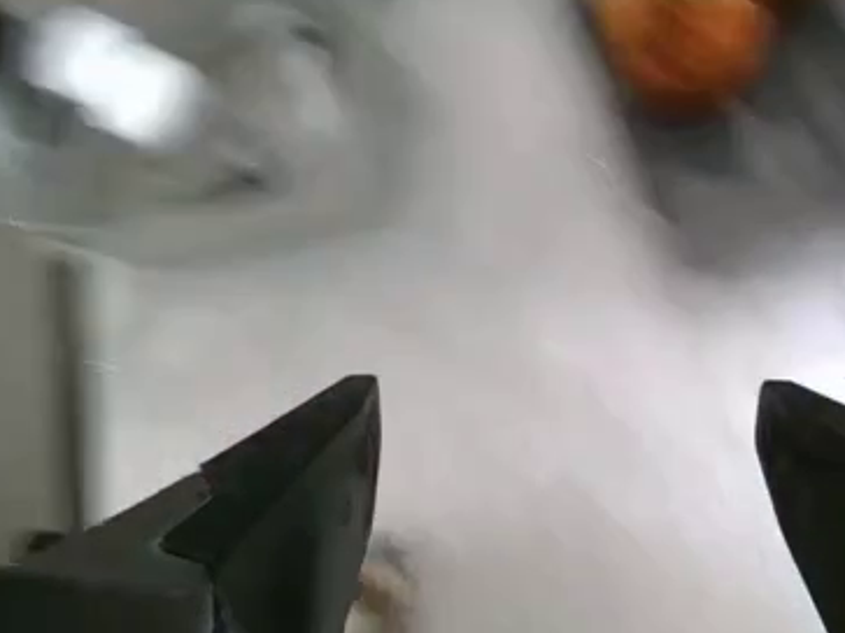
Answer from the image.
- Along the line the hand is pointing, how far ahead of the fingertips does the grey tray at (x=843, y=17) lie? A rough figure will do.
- 28 cm.
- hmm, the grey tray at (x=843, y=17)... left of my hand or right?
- Right.
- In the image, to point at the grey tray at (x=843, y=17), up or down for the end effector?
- Up.
